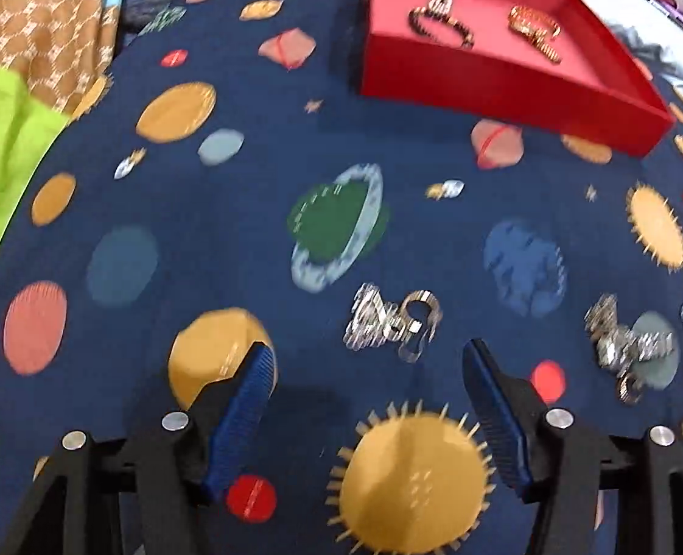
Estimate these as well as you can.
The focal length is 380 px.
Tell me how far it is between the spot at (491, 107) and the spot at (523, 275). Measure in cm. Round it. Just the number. 11
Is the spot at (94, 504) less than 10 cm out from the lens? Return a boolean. true
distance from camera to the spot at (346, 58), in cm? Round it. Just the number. 23
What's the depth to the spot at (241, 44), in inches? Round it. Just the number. 9
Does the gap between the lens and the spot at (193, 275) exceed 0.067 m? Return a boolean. true
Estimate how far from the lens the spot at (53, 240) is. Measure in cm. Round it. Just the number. 16
